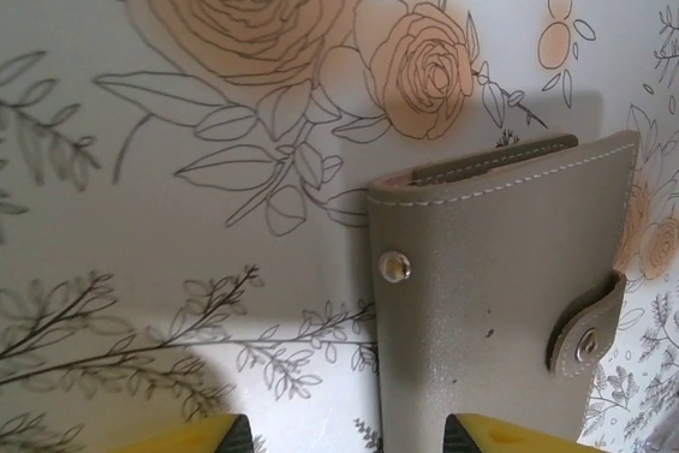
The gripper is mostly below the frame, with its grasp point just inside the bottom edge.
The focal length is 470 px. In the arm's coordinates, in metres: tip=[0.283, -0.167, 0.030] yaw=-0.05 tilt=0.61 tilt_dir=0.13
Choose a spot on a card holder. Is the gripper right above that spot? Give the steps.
Card holder: pixel (498, 322)
Spot straight below the gripper: (305, 393)
Offset right in the picture ≈ 0.039 m
Offset up in the picture ≈ 0.015 m
Picture right, in the arm's axes = (cos(yaw), sin(yaw)) = (cos(-0.05), sin(-0.05)) = (0.999, -0.050)
Picture up, in the arm's axes = (-sin(yaw), cos(yaw)) = (0.050, 0.999)
Move = offset right * picture right + offset up * picture up = 0.039 * (0.999, -0.050) + 0.015 * (0.050, 0.999) = (0.040, 0.013) m
New position = tip + move = (0.283, -0.167) + (0.040, 0.013) = (0.323, -0.154) m
Distance to move = sqrt(0.040^2 + 0.013^2) = 0.042 m
Lined up (within 0.02 m)? 0.042 >= 0.02, so no
